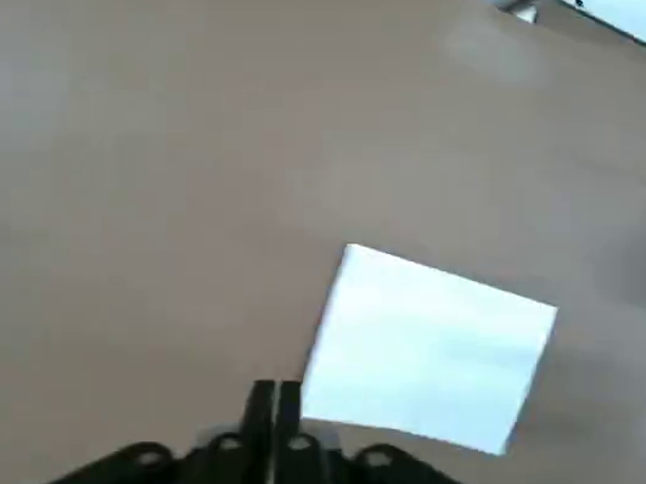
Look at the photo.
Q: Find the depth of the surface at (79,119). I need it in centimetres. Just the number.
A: 42.2
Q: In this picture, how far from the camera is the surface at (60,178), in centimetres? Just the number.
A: 42.2
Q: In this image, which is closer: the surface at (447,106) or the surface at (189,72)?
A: surface at (189,72)
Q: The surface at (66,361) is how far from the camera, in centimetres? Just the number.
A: 44.2
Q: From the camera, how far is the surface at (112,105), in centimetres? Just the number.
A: 43.0
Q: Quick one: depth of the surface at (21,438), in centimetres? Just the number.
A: 43.9
